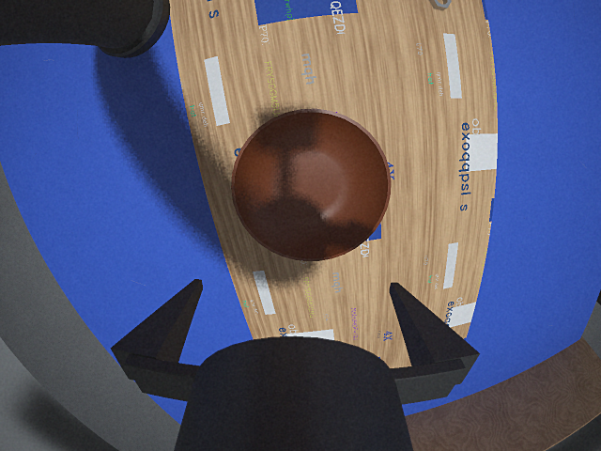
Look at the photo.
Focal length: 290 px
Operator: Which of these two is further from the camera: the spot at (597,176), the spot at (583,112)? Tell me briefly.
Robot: The spot at (597,176).
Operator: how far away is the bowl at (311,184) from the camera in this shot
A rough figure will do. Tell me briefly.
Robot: Around 288mm.
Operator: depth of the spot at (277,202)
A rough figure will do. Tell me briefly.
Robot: Maybe 296mm.
